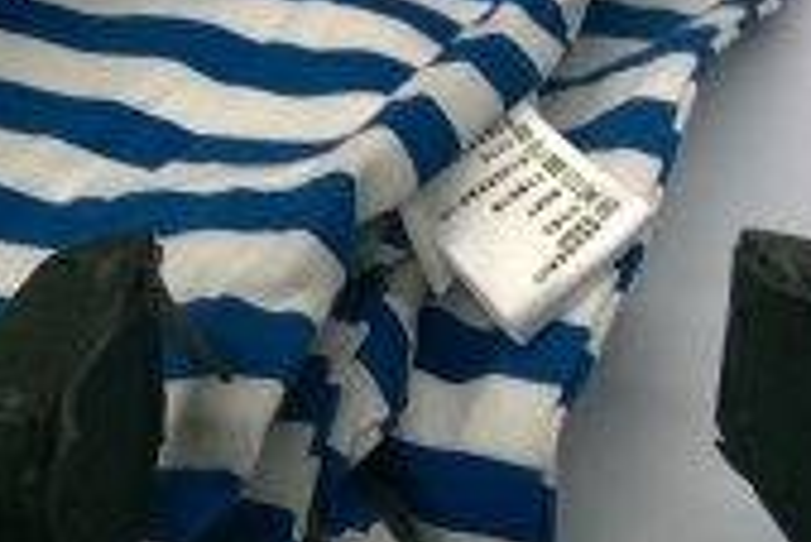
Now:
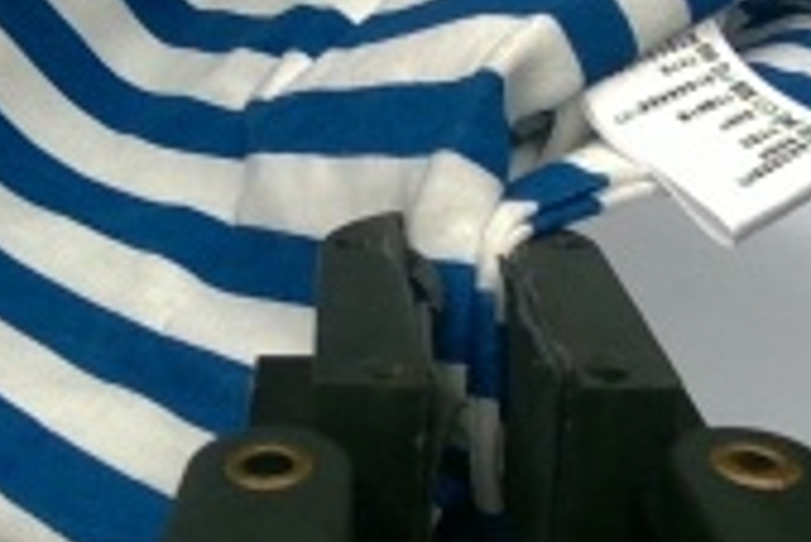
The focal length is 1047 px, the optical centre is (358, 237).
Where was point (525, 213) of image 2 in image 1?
moved
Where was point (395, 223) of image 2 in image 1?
moved
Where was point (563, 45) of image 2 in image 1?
moved
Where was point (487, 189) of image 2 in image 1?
moved
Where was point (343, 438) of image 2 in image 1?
on the gripper
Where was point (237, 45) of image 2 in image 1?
moved
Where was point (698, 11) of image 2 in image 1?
moved
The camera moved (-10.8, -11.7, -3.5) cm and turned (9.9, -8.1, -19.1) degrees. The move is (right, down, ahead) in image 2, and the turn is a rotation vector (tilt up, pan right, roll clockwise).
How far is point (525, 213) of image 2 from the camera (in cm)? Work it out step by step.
Same point in image 1: it moved, so can't triangulate
Estimated depth ~ 11.4 cm
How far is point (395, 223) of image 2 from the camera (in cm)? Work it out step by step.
Same point in image 1: it moved, so can't triangulate
Estimated depth ~ 11.3 cm
